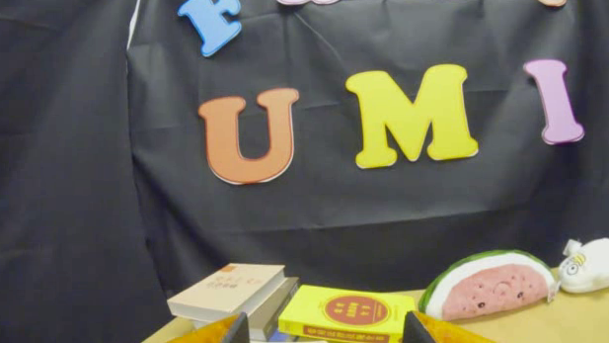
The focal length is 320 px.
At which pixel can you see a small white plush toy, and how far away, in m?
(595, 266), 0.434 m

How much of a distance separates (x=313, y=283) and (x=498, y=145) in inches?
28.63

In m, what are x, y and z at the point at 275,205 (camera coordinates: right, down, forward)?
(-0.086, 0.114, 0.946)

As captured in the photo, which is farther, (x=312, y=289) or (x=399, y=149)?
(x=399, y=149)

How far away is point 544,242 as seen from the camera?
0.75m

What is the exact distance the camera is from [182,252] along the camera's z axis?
40.50 inches

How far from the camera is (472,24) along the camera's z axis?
2.630ft

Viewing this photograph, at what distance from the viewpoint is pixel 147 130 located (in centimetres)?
102.1

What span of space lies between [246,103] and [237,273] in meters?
0.59

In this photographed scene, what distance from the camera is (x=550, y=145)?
2.435ft

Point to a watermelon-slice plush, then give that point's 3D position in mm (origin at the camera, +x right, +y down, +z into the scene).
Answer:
(487, 285), at (352, 256, 510)

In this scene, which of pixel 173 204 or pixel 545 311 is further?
pixel 173 204

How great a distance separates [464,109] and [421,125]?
0.467 feet

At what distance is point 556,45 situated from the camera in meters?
0.71

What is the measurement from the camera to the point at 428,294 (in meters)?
0.58

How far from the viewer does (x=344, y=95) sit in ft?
2.98

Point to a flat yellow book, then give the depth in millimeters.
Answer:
[349, 313], 558 millimeters

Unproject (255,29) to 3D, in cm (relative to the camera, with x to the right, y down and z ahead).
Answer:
(-17.9, -55.6, 98.0)

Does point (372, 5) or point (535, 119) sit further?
point (372, 5)

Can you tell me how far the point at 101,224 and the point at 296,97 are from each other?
795 millimetres
